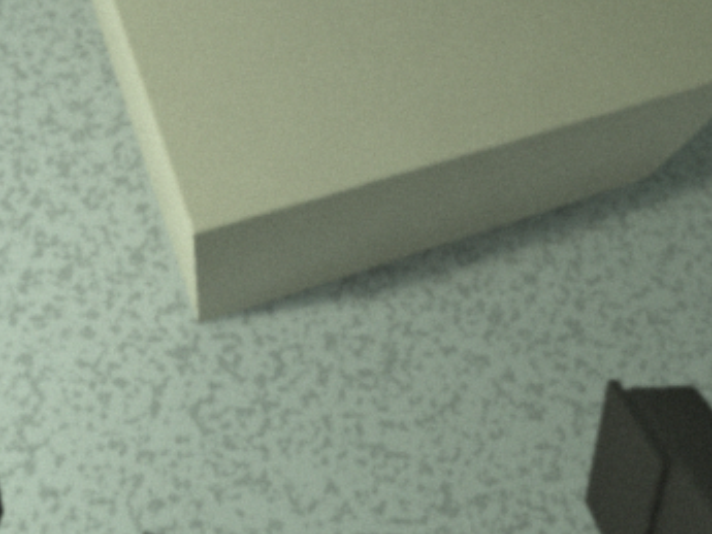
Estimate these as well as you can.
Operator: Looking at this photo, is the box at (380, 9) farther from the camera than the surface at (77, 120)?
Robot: Nope
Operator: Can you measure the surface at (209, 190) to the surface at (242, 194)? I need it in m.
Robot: 0.011 m
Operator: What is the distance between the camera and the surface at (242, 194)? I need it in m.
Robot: 0.254 m
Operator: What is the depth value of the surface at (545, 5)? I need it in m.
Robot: 0.310 m
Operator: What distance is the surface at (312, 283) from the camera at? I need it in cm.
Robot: 34.7 cm
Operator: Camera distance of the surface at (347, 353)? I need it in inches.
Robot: 13.5 in
